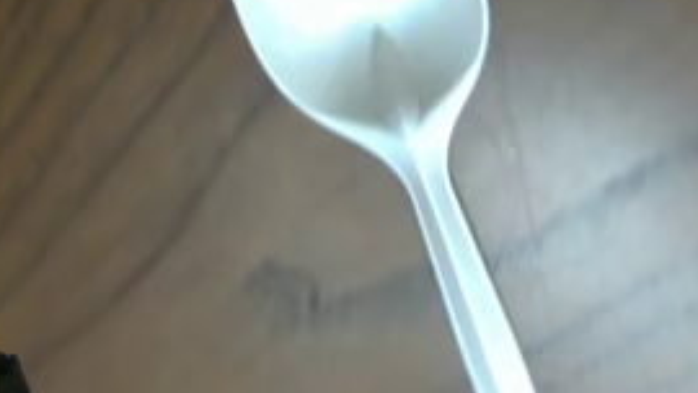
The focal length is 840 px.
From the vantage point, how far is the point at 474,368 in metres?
0.18

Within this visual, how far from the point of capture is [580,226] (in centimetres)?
16.1

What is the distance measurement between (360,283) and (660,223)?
0.06 metres

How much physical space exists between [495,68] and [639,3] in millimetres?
26

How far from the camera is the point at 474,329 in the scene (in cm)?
17.5

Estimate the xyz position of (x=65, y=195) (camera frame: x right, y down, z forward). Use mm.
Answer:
(-52, -1, 156)

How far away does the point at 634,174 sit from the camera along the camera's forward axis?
15.5 cm

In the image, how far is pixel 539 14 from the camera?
0.14m

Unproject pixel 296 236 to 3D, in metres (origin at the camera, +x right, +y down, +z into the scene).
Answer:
(-0.010, 0.007, 0.162)

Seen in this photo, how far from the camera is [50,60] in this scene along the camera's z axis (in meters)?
0.14

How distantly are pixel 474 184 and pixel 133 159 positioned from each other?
0.06m

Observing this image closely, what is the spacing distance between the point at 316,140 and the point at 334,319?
41mm

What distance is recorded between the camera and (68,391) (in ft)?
0.60

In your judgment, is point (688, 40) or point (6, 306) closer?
point (688, 40)

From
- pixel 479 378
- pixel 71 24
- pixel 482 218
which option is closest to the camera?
pixel 71 24

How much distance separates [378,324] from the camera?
0.17 meters

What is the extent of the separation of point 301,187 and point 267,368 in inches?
1.78

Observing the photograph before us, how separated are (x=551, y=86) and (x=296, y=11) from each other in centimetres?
4.7

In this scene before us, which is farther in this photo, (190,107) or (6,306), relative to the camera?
(6,306)

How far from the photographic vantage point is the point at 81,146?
0.15m

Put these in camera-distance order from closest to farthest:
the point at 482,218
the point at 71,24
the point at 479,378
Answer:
the point at 71,24
the point at 482,218
the point at 479,378

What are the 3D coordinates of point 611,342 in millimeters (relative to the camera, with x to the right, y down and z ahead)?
(55, 30, 177)

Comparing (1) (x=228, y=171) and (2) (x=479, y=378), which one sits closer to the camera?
(1) (x=228, y=171)
